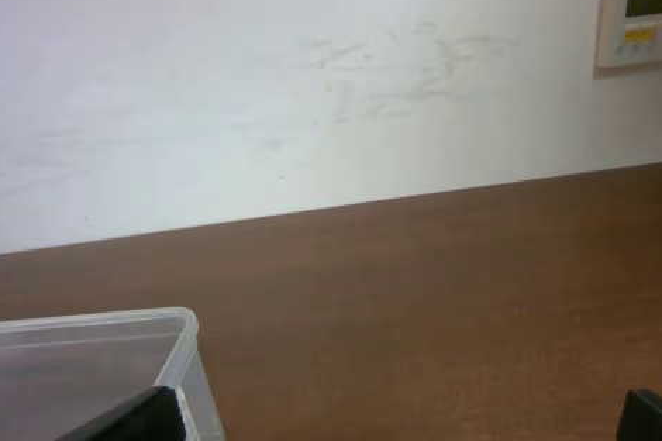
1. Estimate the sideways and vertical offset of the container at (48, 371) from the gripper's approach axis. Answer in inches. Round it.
left 8 in and down 5 in
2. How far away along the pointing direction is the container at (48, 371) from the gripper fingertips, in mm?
148 mm
